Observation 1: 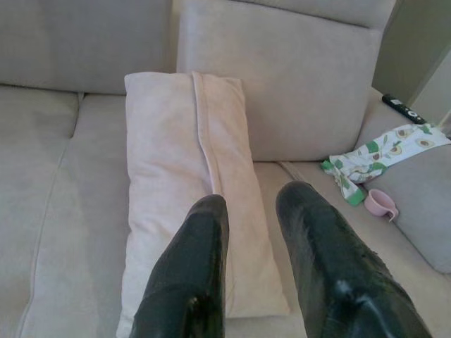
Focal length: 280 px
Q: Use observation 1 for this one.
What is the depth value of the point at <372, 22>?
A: 81.0cm.
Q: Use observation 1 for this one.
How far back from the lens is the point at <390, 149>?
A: 83.6cm.
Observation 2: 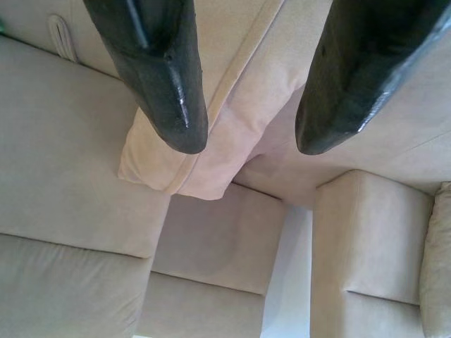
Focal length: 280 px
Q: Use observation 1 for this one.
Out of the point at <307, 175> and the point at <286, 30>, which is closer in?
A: The point at <286, 30>.
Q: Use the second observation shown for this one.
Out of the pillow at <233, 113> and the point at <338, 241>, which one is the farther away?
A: The point at <338, 241>.
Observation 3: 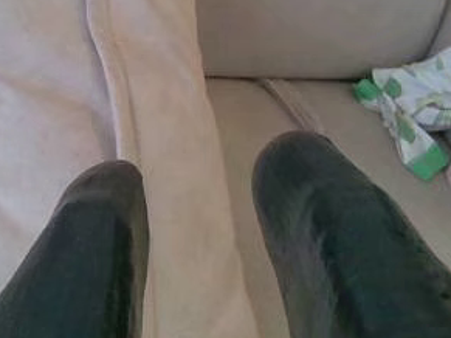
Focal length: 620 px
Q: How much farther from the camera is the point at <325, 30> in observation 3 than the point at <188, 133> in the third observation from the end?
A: 32.0cm.
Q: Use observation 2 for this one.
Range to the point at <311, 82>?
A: 8.6cm.
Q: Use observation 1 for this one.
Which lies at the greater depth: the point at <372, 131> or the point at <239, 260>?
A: The point at <372, 131>.
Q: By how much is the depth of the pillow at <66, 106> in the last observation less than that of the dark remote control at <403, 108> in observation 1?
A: 44.3cm.
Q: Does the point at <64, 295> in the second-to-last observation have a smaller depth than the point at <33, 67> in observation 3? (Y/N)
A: N.
